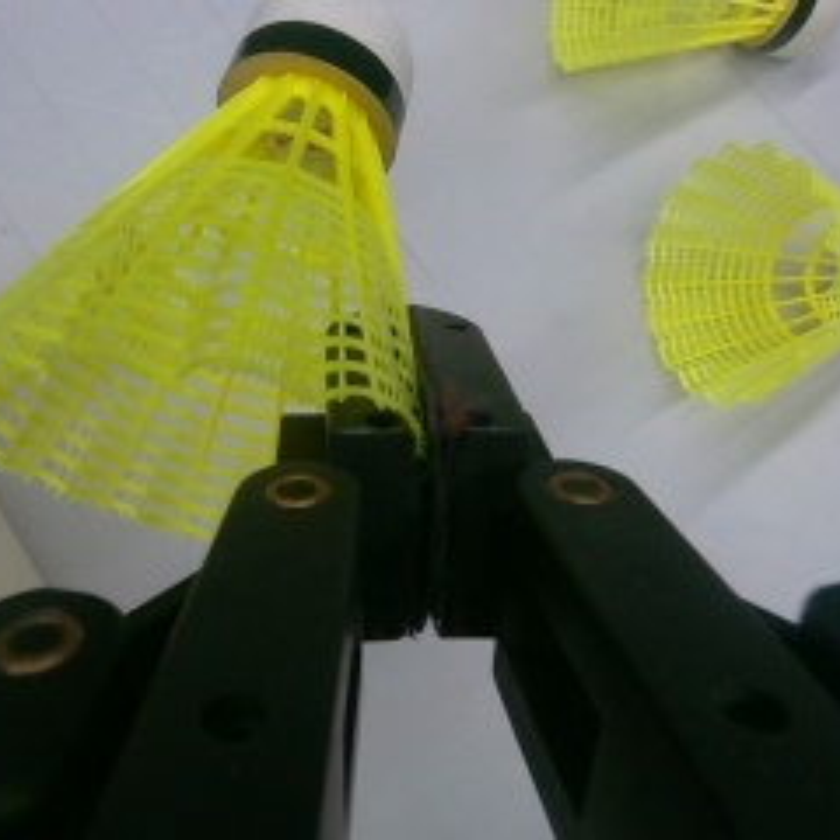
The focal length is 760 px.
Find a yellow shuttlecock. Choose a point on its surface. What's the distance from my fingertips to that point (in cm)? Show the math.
Where the fingertips would meet: at (391, 387), depth ≈ 10.8 cm
Yellow shuttlecock: at (782, 271), depth ≈ 21.4 cm
Forward = object depth - fingertip depth = 21.4 - 10.8 = 10.6 cm
Right of the fingertips ≈ 11.5 cm
Down from the fingertips ≈ -3.8 cm
Distance = sqrt(forward^2 + right^2 + down^2) = sqrt(10.6^2 + 11.5^2 + (-3.8)^2) = 16.1 cm
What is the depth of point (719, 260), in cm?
21.5
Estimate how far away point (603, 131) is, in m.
0.234
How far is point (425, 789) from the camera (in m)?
0.195
